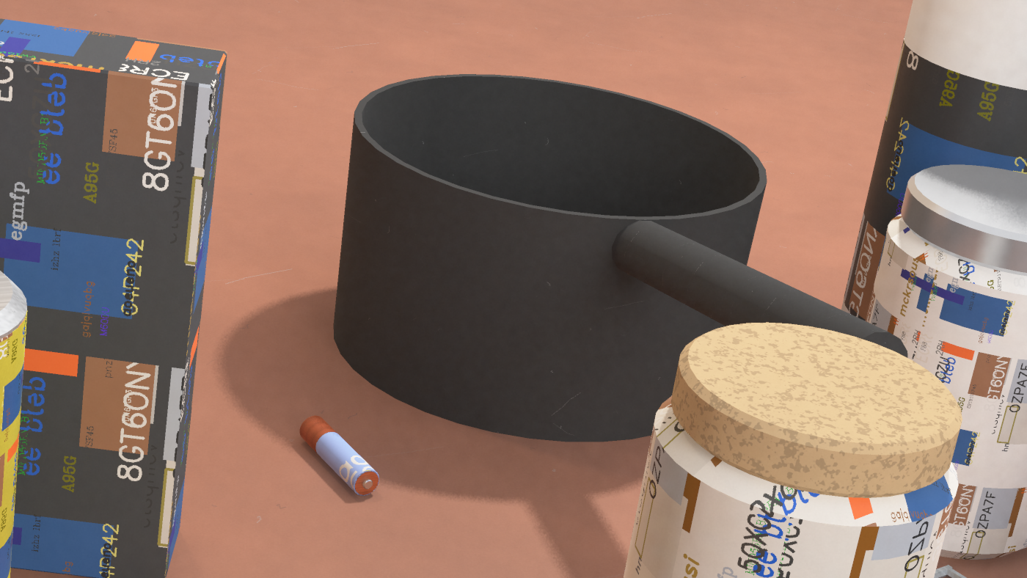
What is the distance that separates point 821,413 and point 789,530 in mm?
31

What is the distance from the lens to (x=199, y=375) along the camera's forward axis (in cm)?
79.7

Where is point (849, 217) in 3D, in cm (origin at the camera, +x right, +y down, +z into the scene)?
(18.0, -3.8, 109.0)

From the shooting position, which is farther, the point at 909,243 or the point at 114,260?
the point at 909,243

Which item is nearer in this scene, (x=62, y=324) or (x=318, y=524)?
(x=62, y=324)

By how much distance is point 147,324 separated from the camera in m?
0.616

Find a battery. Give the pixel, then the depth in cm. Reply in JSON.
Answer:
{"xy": [339, 455], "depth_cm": 73.4}

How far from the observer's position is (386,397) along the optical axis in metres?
0.803

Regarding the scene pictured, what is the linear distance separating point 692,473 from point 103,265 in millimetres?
204

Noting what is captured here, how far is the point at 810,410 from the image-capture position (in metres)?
0.502

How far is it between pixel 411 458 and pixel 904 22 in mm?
871

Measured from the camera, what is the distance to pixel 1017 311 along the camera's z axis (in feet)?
2.319

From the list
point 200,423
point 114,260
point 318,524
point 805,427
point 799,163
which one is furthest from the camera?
point 799,163

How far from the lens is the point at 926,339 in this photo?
72.3 cm

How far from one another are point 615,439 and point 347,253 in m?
0.132

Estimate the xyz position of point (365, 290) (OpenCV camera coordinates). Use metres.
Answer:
(-0.059, 0.000, 0.806)

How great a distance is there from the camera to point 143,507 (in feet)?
2.101

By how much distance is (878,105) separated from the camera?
1.300 meters
